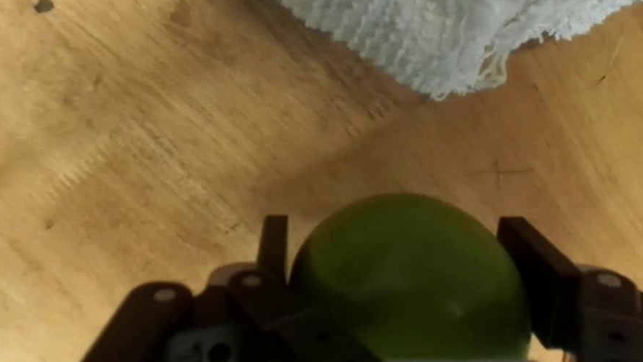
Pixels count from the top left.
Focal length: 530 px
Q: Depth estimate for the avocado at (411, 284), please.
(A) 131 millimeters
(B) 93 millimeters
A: (A)
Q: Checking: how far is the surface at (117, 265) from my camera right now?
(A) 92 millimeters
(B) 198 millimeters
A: (B)
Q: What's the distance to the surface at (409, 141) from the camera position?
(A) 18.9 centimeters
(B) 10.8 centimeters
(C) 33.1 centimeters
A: (A)
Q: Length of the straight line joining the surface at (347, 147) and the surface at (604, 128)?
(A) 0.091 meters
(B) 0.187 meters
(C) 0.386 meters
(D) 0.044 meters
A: (A)
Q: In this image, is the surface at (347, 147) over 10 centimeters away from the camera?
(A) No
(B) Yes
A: (B)
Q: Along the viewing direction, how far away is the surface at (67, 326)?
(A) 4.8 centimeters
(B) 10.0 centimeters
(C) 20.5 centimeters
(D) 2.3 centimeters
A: (C)
